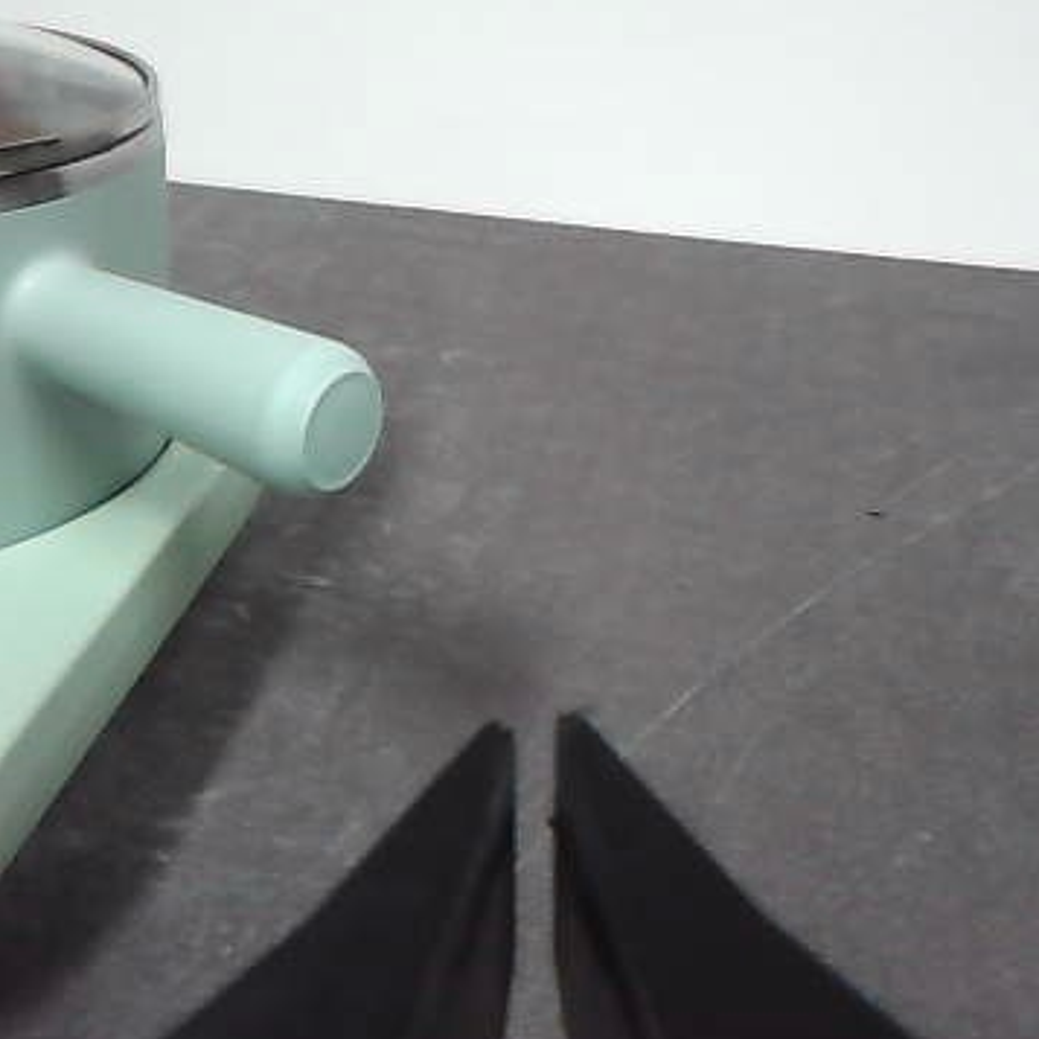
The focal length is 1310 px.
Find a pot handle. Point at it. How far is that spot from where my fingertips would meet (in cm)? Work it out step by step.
Where the fingertips would meet: at (540, 764), depth: about 12.3 cm
Pot handle: at (269, 397), depth: about 24.8 cm
Ahead = object depth - fingertip depth = 24.8 - 12.3 = 12.5 cm
Right of the fingertips: about -5.0 cm
Down from the fingertips: about -4.0 cm
Distance = sqrt(ahead^2 + right^2 + down^2) = sqrt(12.5^2 + (-5.0)^2 + (-4.0)^2) = 14.0 cm
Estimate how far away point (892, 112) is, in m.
0.684
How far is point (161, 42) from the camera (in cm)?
72.4
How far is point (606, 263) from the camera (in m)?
0.681
